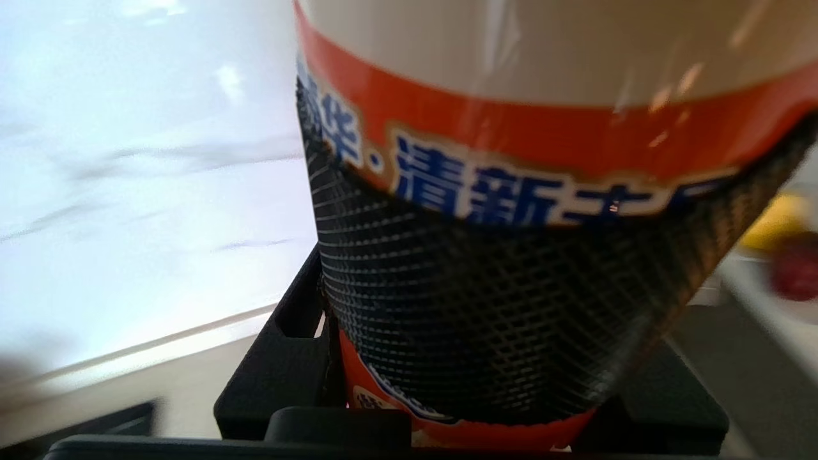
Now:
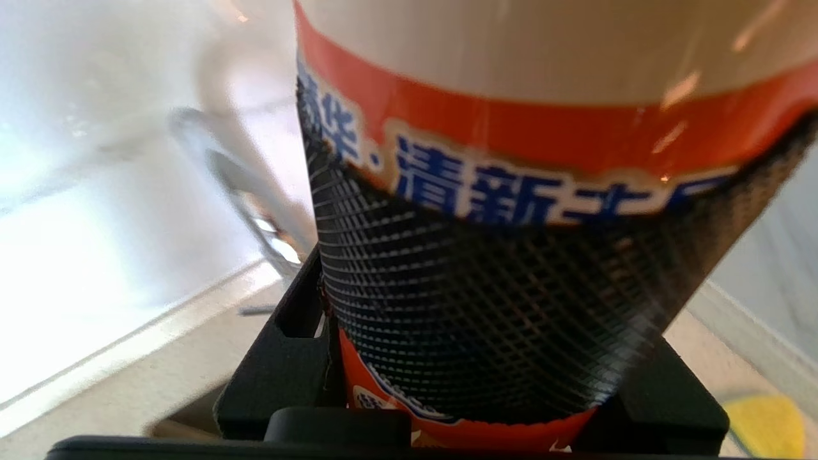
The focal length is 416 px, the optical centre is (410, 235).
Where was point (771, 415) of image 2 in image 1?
out of view
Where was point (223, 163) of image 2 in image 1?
hidden
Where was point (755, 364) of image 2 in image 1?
out of view
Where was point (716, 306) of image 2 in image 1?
out of view
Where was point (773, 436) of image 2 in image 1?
out of view
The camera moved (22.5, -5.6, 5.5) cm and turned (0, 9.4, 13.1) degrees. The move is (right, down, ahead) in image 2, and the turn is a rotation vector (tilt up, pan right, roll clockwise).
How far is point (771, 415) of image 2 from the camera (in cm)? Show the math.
In image 1: out of view, so can't triangulate
Depth by eye ≈ 39.4 cm
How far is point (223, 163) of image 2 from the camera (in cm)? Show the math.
In image 1: hidden, so can't triangulate
Depth by eye ≈ 43.4 cm
